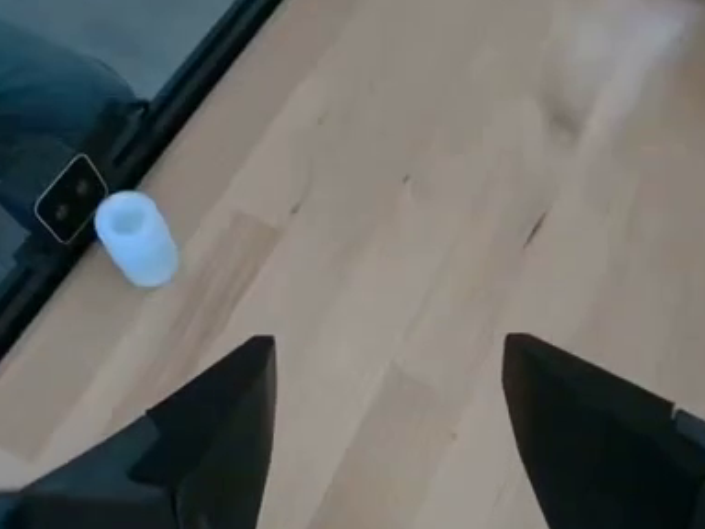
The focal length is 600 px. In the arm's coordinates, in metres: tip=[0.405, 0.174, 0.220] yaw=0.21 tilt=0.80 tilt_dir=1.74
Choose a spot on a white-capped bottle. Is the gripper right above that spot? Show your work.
White-capped bottle: at (136, 236)
Going straight down, the gripper lands at: (345, 478)
Offset right in the picture ≈ -0.109 m
Offset up in the picture ≈ 0.107 m
Picture right, in the arm's axes = (cos(yaw), sin(yaw)) = (cos(0.21), sin(0.21)) = (0.978, 0.208)
Picture up, in the arm's axes = (-sin(yaw), cos(yaw)) = (-0.208, 0.978)
Move = offset right · picture right + offset up · picture up = -0.109 · (0.978, 0.208) + 0.107 · (-0.208, 0.978) = (-0.129, 0.082) m
Goal = tip + move = (0.405, 0.174) + (-0.129, 0.082) = (0.276, 0.256) m
Distance to move = √((-0.129)² + 0.082²) = 0.153 m
Lined up (within 0.02 m)? 0.153 ≥ 0.02, so no
